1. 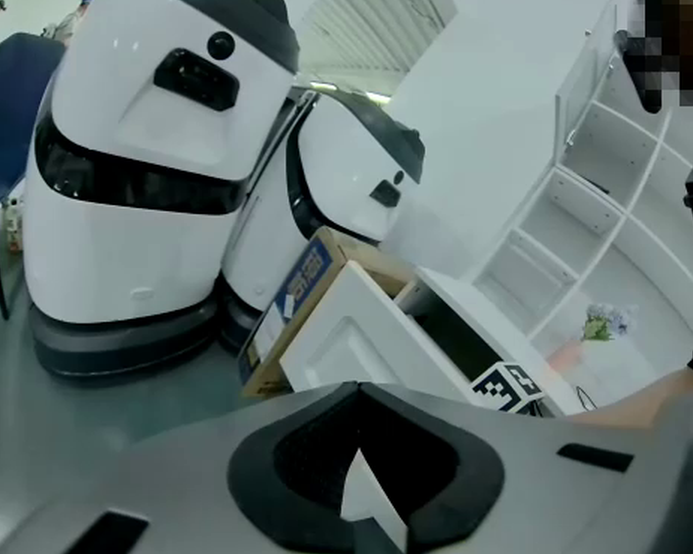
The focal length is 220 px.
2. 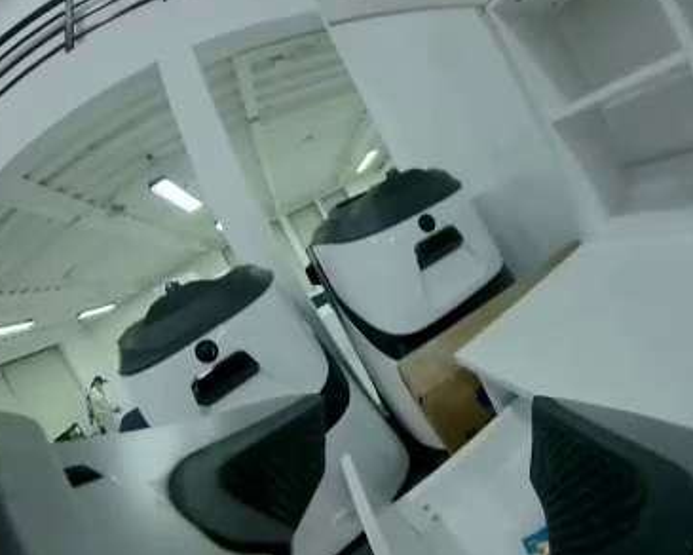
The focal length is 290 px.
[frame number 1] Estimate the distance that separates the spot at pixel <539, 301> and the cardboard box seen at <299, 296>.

Roughly 85.7 centimeters.

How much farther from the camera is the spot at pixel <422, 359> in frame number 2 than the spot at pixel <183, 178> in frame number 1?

18.5 centimeters.

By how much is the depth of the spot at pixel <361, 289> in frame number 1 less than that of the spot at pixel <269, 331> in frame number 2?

48.1 centimeters.

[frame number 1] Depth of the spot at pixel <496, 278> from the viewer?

Roughly 80.5 centimeters.

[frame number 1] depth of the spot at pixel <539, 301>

Roughly 69.1 centimeters.

